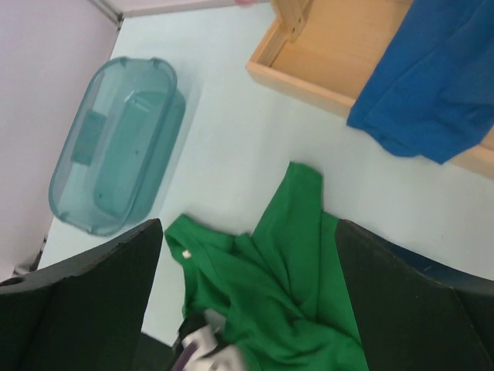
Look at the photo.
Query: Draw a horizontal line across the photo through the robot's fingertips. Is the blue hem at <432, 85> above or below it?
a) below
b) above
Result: b)
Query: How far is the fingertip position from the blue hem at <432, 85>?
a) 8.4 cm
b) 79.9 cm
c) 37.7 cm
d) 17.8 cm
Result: c)
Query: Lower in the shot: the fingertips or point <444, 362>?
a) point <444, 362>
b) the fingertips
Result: a)
